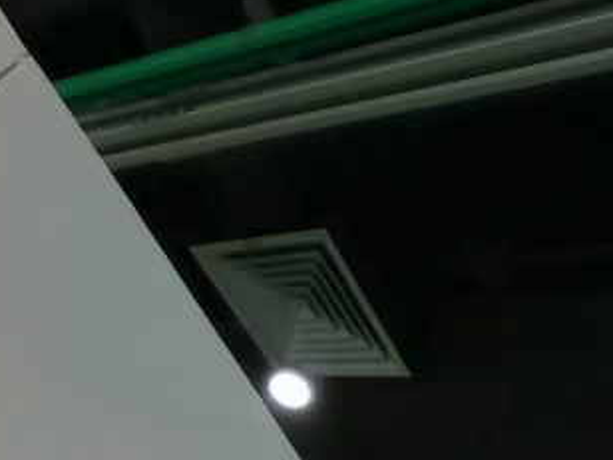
which is deeper the spot at pixel (432, 76) or the spot at pixel (510, 439)
a) the spot at pixel (510, 439)
b) the spot at pixel (432, 76)
a)
What's the camera's distance to the spot at pixel (146, 78)?
a) 5.81 meters
b) 2.92 meters
b)
Is the spot at pixel (207, 166) less than 2 meters away from where the picture was taken?
a) Yes
b) No
b)
I'd like the distance from the camera to the spot at pixel (66, 439).
a) 0.82 meters
b) 1.43 meters
c) 2.48 meters
a)
Estimate the distance between the camera and the spot at pixel (440, 309).
a) 3.15 meters
b) 23.56 meters
c) 6.16 meters
d) 12.04 meters
a)
